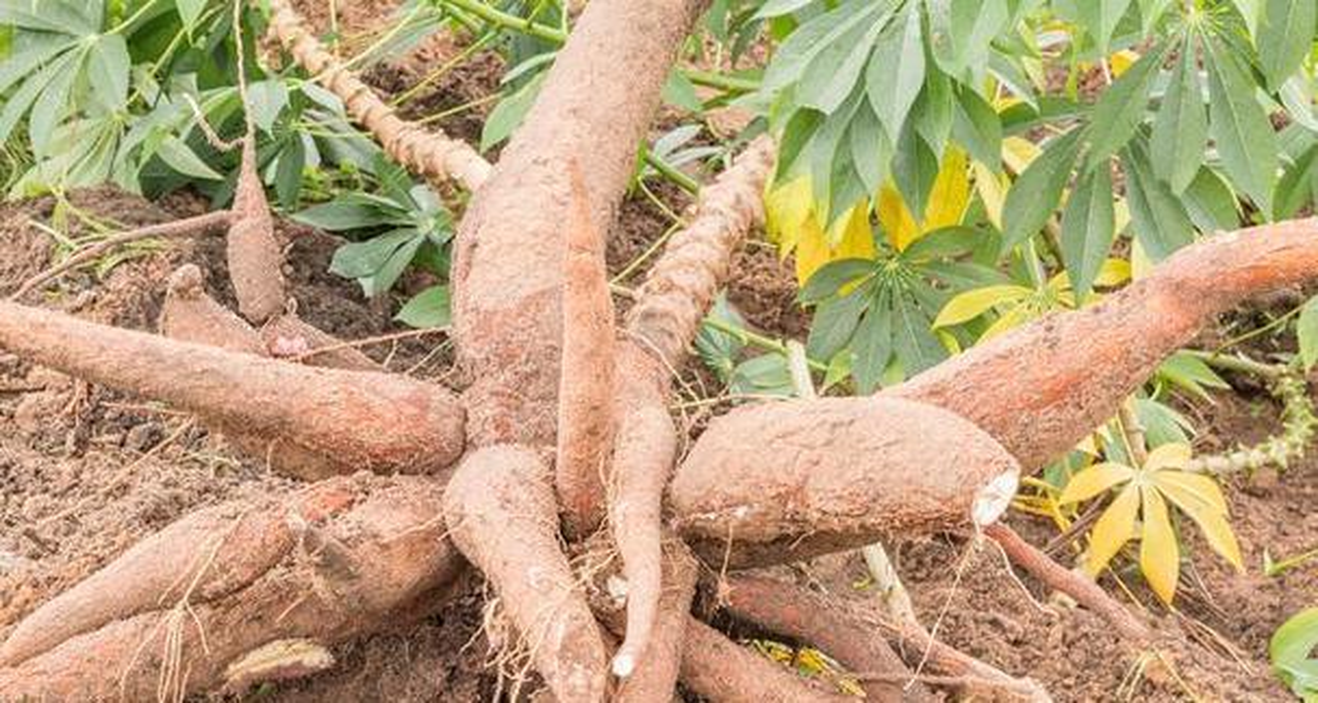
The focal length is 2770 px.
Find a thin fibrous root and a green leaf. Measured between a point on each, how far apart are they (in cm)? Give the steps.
Thin fibrous root: pixel (585, 372), depth ≈ 171.9 cm
Green leaf: pixel (1240, 126), depth ≈ 201.3 cm
Difference across the image ≈ 50.2 cm
Depth difference = 201.3 - 171.9 = 29.4 cm
Distance = √(difference across the image² + depth difference²) = √(50.2² + 29.4²) = 58.2 cm
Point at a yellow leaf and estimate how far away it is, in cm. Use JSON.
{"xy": [1158, 547], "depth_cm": 222.1}
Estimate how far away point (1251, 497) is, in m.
2.543
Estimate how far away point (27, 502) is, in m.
2.010
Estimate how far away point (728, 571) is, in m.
1.830
